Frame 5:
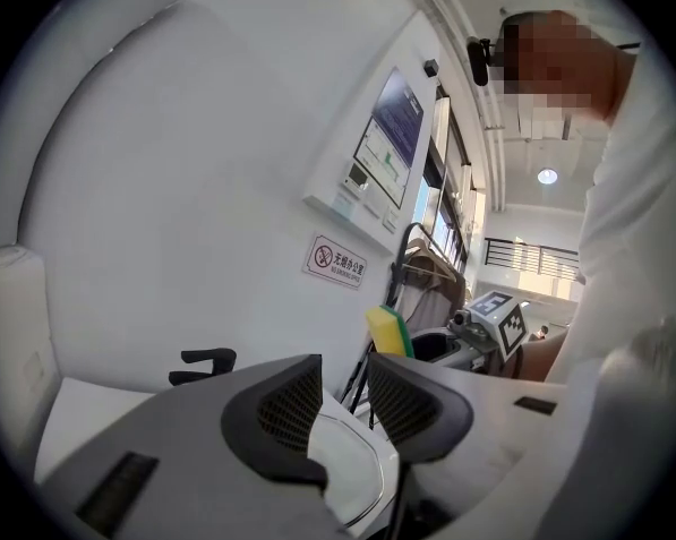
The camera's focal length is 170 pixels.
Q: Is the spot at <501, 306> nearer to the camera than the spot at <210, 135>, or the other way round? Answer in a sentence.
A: Weighing the spot at <210, 135> against the spot at <501, 306> for camera distance, the nearer is the spot at <501, 306>.
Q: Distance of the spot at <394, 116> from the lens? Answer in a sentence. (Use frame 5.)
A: From where the picture was taken, the spot at <394, 116> is about 54.8 centimetres away.
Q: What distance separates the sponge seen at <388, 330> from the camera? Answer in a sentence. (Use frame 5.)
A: Measured from the camera, the sponge seen at <388, 330> is 17.6 centimetres away.
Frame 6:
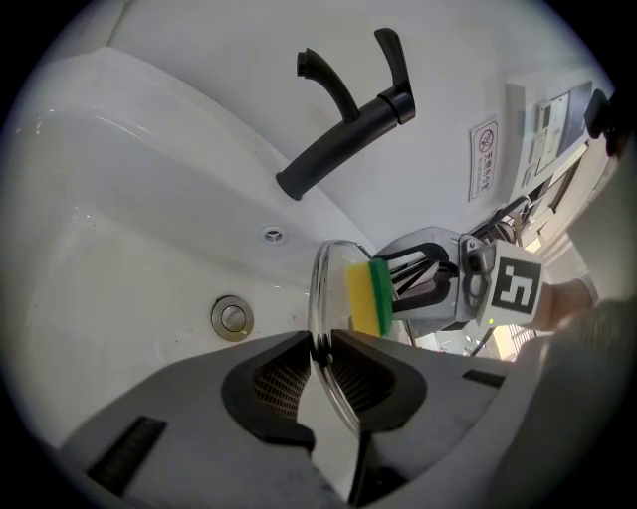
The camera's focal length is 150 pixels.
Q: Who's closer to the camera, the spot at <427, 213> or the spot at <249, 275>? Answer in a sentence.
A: Of the spot at <427, 213> and the spot at <249, 275>, the shallower in depth is the spot at <249, 275>.
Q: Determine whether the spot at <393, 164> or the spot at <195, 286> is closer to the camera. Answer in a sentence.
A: Of the spot at <393, 164> and the spot at <195, 286>, nearest the camera position is the spot at <195, 286>.
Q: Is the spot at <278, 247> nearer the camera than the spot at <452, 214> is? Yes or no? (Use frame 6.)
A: Yes
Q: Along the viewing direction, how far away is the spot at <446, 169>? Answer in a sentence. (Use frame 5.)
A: The spot at <446, 169> sits 170.4 centimetres from the camera.
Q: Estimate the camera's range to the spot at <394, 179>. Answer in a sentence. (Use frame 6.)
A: The distance from the camera to the spot at <394, 179> comes out to 28.8 centimetres.
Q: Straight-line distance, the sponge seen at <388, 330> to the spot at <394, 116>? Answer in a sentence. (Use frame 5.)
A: The Euclidean distance from the sponge seen at <388, 330> to the spot at <394, 116> measures 82.2 centimetres.
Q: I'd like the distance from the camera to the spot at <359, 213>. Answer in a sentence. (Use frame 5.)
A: The image puts the spot at <359, 213> at a depth of 51.6 centimetres.
